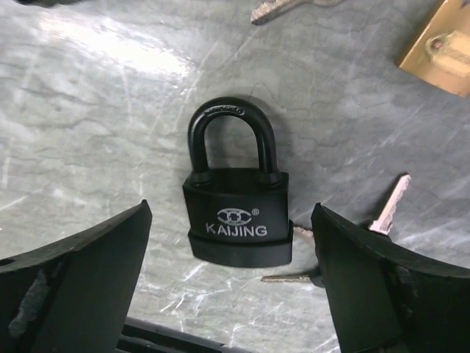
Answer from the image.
Fingertips to the black KAIJING padlock at (236, 213), what's the distance? (in meters)
0.010 meters
